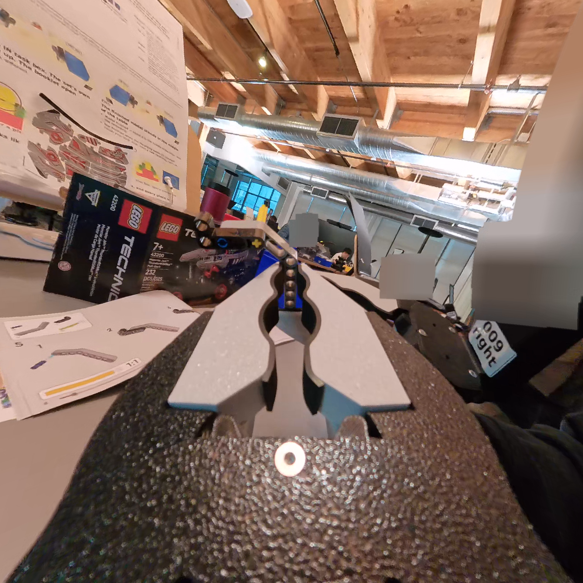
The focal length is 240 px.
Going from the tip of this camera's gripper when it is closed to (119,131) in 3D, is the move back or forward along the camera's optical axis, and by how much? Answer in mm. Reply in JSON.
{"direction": "forward", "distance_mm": 218}

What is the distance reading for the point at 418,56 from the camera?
2958 millimetres

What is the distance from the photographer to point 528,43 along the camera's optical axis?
2.37m

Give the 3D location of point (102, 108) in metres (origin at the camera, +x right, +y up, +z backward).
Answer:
(-0.274, 0.264, -0.354)

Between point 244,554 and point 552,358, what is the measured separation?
0.659 feet

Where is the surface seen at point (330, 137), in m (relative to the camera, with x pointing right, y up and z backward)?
(0.619, 2.432, -3.852)

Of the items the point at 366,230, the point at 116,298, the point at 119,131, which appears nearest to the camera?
the point at 116,298

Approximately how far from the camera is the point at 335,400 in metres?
0.07

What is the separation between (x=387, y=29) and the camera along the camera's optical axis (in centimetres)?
279.2

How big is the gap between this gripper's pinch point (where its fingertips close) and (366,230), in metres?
1.45

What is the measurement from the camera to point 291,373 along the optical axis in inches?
12.93

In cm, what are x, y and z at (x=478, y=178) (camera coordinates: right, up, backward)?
(249.9, 151.0, -326.6)

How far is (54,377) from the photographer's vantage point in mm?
181

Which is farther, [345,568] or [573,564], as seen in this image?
[573,564]

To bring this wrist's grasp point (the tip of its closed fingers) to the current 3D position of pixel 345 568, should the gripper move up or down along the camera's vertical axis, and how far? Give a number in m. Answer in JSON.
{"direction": "down", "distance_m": 0.057}

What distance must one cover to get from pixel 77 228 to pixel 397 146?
4.16 m

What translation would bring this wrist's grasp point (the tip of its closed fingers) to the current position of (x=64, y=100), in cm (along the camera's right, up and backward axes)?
(-29.4, 23.3, -16.4)

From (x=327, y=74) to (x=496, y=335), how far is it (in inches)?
201.14

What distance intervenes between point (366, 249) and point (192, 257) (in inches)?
48.10

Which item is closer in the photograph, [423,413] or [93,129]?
[423,413]

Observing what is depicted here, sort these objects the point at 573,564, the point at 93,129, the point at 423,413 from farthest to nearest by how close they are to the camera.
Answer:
the point at 93,129 > the point at 573,564 > the point at 423,413

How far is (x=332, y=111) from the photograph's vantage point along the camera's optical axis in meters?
4.55

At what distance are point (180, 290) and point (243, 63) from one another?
5.53 meters

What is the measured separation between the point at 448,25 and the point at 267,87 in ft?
10.52

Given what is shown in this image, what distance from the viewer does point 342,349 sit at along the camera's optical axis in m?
0.08

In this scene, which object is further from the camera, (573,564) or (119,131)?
(119,131)

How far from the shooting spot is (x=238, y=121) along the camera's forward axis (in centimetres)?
487.5
